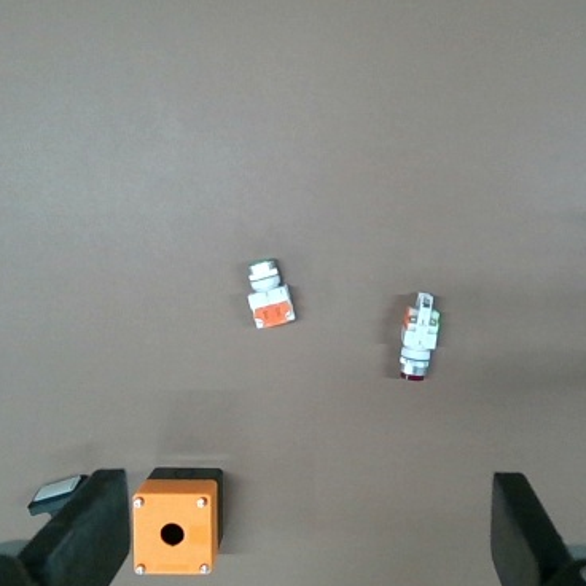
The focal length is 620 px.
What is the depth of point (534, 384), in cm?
62.6
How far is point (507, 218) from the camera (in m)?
0.612
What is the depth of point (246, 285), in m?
0.610
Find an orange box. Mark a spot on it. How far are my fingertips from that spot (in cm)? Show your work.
Where the fingertips would meet: pixel (310, 507), depth ≈ 16.4 cm
Orange box: pixel (175, 507), depth ≈ 56.3 cm
Ahead = object depth − fingertip depth = 56.3 − 16.4 = 39.9 cm
Right of the fingertips ≈ -14.8 cm
Down from the fingertips ≈ 15.1 cm
Straight-line distance = √(ahead² + right² + down²) = √(39.9² + (-14.8)² + 15.1²) = 45.2 cm
